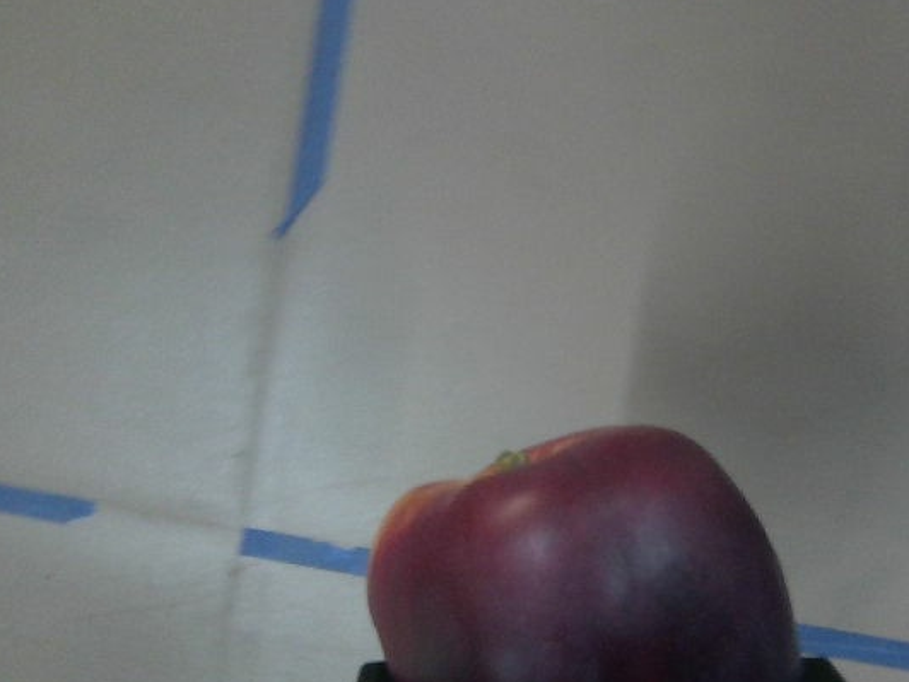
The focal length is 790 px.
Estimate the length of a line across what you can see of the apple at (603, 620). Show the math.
Physical size ≈ 7.4 cm
Edges: (375, 620), (793, 620)
Size in pixels = 793 - 375 = 418 px
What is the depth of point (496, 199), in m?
0.24
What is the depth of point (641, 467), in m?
0.13
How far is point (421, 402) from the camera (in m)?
0.25
